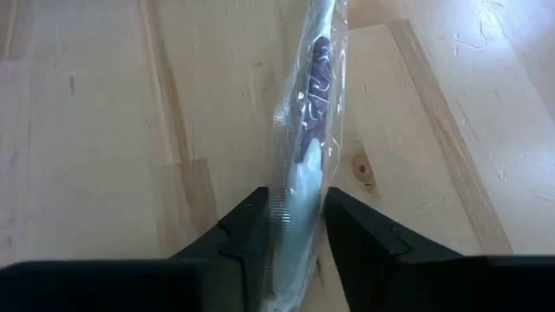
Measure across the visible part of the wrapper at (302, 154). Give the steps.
True size ≈ 2.5 cm
Endpoints: (274, 152), (338, 158)
Apparent size = √((338 - 274)² + (158 - 152)²) = 64 px
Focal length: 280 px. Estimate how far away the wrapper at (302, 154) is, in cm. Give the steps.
Depth = focal length × true size / apparent size = 280 × 2.5 / 64 = 10.9 cm
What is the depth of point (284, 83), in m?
0.12
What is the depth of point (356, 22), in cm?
13.1
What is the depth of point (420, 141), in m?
0.12
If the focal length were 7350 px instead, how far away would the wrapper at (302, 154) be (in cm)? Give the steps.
Depth = focal length × true size / apparent size = 7350 × 2.5 / 64 = 287.1 cm
